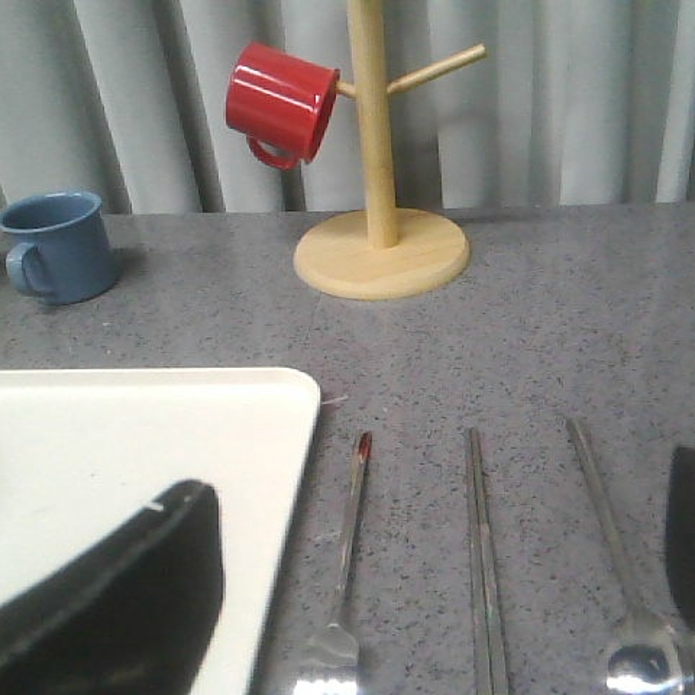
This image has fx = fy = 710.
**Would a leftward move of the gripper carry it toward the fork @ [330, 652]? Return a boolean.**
true

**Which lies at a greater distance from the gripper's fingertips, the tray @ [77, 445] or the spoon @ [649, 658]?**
the tray

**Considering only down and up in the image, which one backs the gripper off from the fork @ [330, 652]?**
up

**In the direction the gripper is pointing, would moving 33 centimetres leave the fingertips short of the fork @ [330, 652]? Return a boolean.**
false

